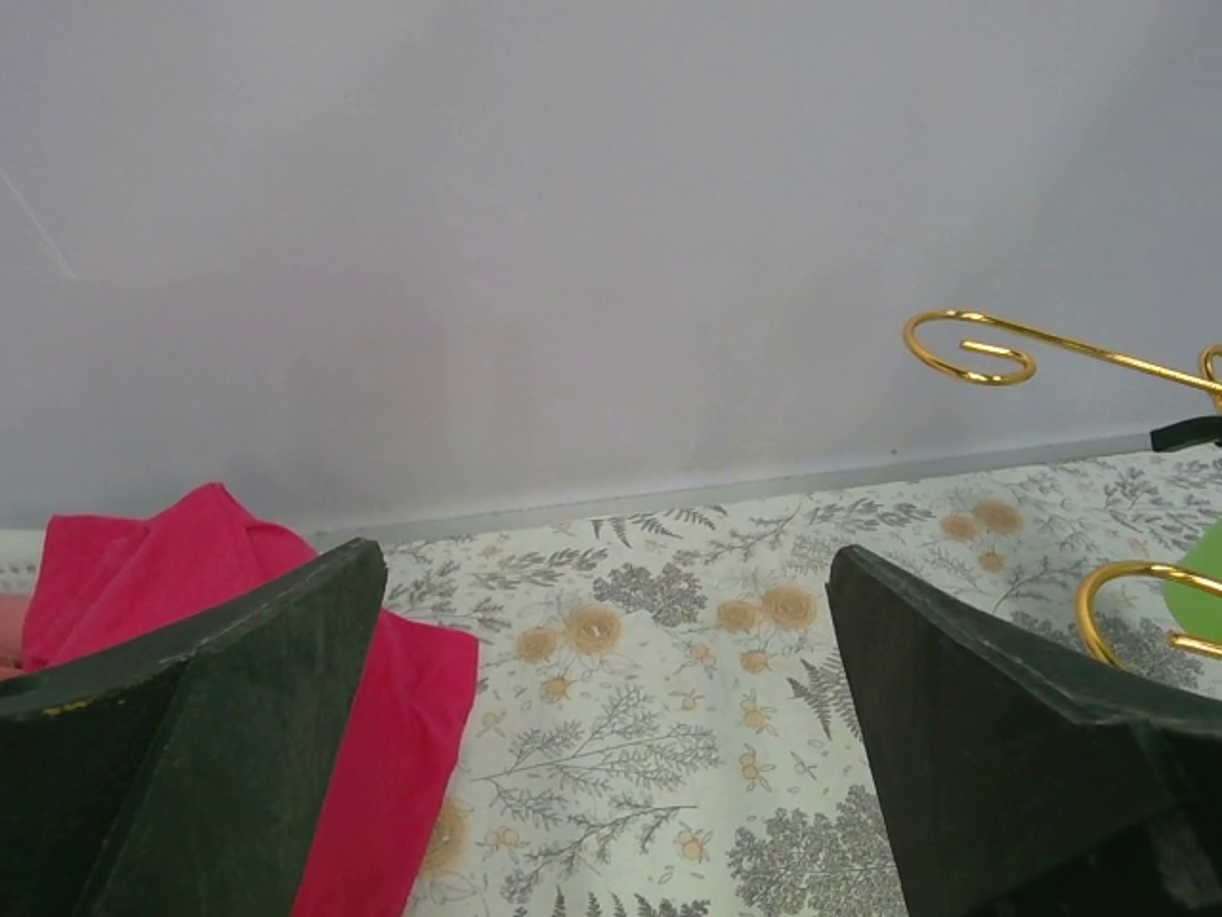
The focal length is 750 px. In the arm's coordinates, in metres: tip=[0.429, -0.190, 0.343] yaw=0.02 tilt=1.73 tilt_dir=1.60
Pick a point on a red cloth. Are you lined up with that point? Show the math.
Red cloth: pixel (121, 577)
Spot straight below the gripper: below the image
Offset right in the image ≈ -0.254 m
Offset up in the image ≈ 0.162 m
Image right, in the arm's axes = (cos(yaw), sin(yaw)) = (cos(0.02), sin(0.02)) = (1.000, 0.020)
Image up, in the arm's axes = (-sin(yaw), cos(yaw)) = (-0.020, 1.000)
Move = offset right × image right + offset up × image up = -0.254 × (1.000, 0.020) + 0.162 × (-0.020, 1.000) = (-0.257, 0.157) m
Target = tip + move = (0.429, -0.190) + (-0.257, 0.157) = (0.172, -0.033) m
Distance to move = √((-0.257)² + 0.157²) = 0.301 m
Lined up (within 0.02 m)? 0.301 ≥ 0.02, so no
